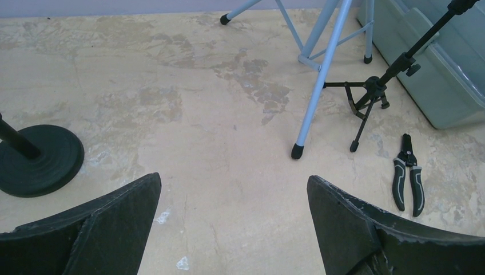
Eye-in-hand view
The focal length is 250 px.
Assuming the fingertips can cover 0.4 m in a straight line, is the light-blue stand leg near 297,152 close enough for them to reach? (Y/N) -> Y
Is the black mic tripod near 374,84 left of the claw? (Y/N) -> N
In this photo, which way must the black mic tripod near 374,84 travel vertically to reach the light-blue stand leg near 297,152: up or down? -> Down
